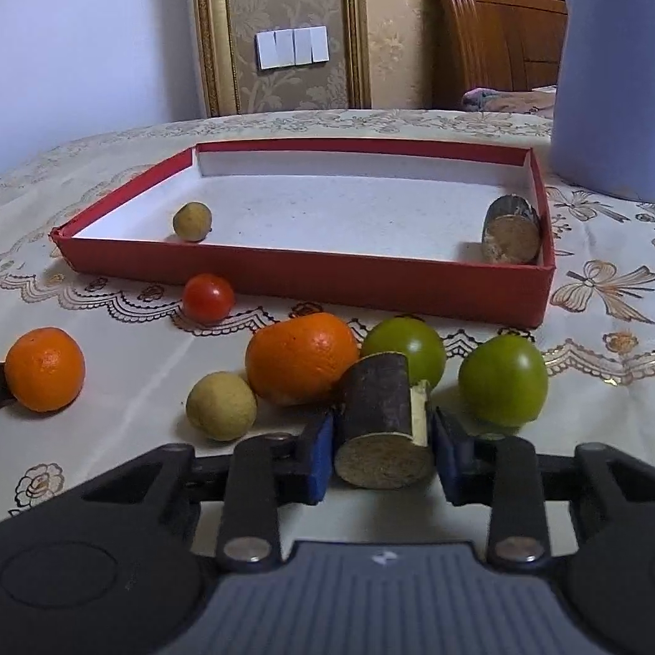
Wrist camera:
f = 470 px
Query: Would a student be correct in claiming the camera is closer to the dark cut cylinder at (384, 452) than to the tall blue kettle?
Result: yes
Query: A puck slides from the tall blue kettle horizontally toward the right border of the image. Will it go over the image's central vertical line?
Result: no
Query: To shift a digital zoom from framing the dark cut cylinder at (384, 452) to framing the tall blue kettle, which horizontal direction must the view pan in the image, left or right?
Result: right
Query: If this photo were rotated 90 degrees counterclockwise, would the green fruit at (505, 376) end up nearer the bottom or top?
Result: top
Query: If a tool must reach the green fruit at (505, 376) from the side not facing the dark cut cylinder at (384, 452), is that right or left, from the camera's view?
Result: right
